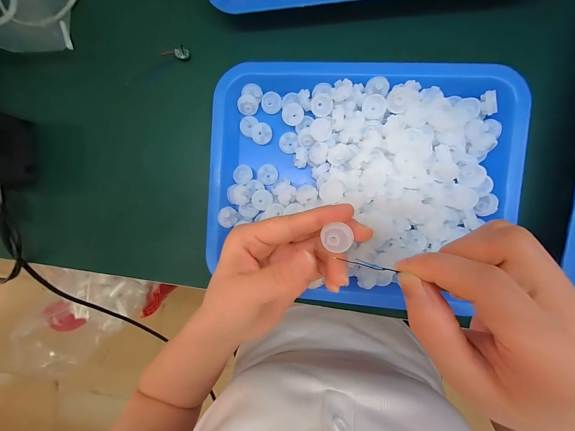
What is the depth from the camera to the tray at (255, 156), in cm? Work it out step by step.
Edges: (209, 185), (522, 185)
True size across the view: about 29.7 cm
Apparent size = 522 - 209 = 313 px
Focal length: about 240 px
Depth = focal length * true size / apparent size = 240 * 29.7 / 313 = 22.8 cm
